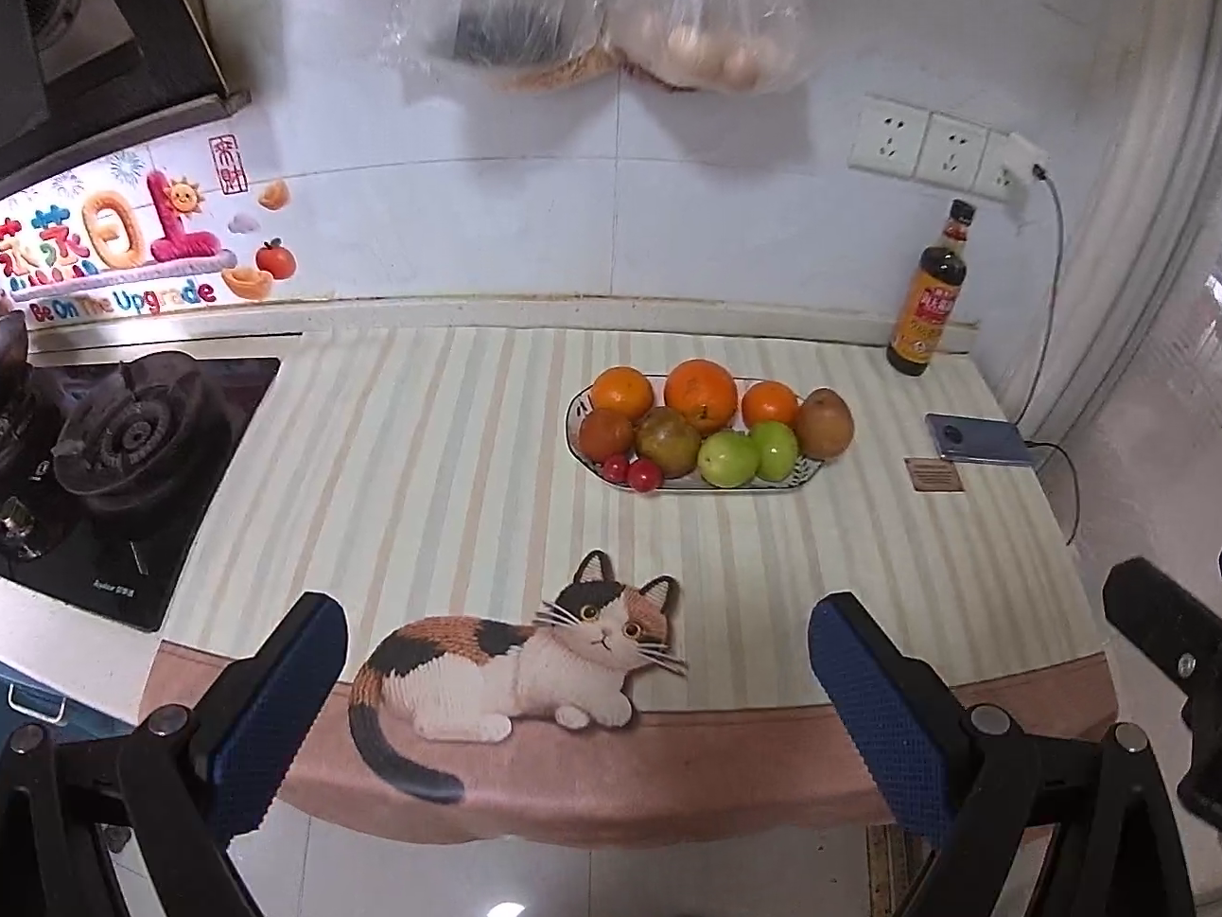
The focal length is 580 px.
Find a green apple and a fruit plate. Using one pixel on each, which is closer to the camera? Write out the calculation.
Green apple: at (730, 457), depth ≈ 51.3 cm
Fruit plate: at (578, 411), depth ≈ 60.9 cm
Depths: 51.3 < 60.9
Closer to the camera: green apple
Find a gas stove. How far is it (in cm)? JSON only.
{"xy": [84, 496], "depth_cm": 51.6}
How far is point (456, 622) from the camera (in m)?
0.471
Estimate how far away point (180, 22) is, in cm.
34.3
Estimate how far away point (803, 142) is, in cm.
54.4
